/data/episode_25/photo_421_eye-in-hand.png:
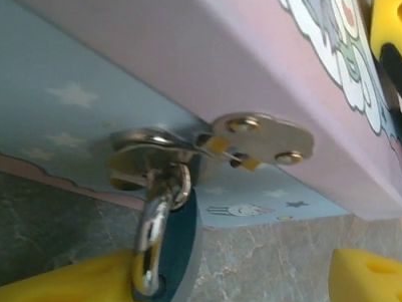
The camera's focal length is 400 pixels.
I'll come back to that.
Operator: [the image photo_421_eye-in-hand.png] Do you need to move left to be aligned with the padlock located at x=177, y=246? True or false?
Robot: True.
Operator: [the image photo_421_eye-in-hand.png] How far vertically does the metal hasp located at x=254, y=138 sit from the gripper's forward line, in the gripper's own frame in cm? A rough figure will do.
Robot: up: 4
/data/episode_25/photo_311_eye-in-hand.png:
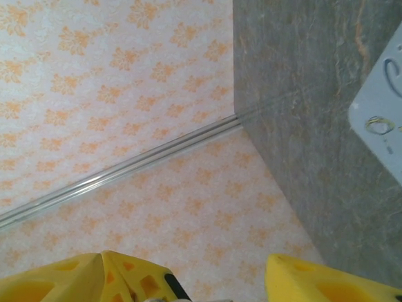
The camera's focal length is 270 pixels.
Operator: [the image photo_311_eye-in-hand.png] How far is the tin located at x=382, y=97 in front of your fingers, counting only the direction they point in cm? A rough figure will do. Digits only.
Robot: 9
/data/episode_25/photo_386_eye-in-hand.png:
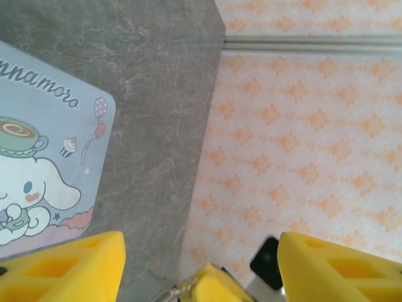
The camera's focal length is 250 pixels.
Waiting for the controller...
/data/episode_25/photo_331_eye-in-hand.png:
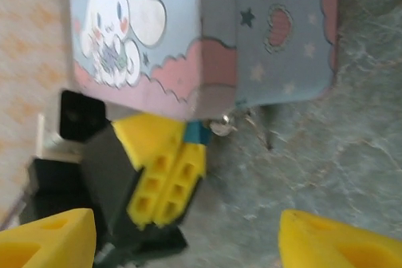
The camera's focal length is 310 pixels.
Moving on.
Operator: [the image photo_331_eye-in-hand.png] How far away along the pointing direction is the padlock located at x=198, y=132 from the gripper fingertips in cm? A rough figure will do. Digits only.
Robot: 7
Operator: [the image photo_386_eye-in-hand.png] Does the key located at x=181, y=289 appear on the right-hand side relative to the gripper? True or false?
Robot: False.
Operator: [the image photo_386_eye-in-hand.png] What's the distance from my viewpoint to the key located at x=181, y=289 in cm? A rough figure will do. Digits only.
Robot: 18
